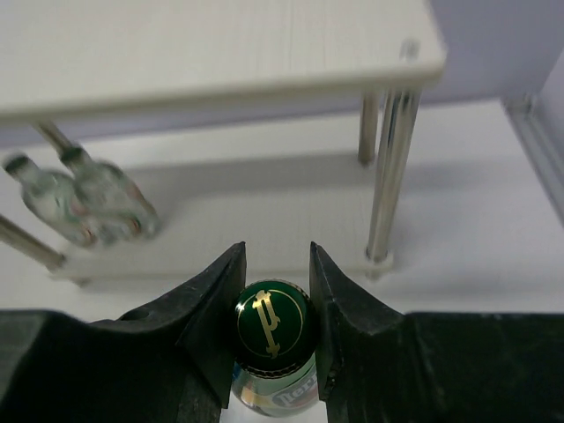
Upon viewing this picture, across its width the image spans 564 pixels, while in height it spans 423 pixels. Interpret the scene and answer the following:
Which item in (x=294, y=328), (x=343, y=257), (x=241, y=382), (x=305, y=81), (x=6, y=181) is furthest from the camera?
(x=6, y=181)

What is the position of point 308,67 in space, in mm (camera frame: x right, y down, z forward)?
(12, -85, 207)

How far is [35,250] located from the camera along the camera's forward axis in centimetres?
46.5

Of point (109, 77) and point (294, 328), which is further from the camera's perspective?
point (109, 77)

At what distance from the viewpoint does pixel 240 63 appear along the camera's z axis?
0.216m

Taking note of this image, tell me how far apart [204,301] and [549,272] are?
52.6cm

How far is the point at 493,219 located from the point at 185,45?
479 millimetres

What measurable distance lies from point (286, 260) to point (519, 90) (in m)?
0.564

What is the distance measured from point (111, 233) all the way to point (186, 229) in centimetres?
11.5

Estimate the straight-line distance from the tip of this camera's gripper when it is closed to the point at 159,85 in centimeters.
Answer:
14.0

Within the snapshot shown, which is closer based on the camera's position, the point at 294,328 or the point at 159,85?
the point at 294,328

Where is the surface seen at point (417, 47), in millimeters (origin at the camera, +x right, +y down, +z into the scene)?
(79, -100, 211)

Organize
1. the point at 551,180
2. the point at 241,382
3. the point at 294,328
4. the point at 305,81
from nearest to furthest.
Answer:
the point at 294,328 < the point at 241,382 < the point at 305,81 < the point at 551,180

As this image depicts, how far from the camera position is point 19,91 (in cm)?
23.0

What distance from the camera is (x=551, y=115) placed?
2.021 feet

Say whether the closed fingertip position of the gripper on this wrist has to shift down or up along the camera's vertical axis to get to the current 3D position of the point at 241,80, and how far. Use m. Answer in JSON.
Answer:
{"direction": "up", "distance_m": 0.097}

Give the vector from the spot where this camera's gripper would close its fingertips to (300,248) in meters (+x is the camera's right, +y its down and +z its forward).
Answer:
(0.019, 0.032, 0.303)

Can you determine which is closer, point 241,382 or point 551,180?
point 241,382

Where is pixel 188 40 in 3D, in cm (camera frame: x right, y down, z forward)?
(-6.9, -11.6, 23.4)

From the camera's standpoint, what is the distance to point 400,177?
314 mm

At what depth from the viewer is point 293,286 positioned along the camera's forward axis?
4.27 inches

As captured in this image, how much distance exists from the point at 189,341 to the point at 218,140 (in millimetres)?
579

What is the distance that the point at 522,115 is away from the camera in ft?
2.053

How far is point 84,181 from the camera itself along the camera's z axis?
409 mm

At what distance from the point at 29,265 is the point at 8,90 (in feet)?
1.468

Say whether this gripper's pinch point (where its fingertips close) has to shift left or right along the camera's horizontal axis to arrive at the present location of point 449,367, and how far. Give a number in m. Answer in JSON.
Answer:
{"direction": "right", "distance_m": 0.020}

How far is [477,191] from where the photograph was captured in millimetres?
536
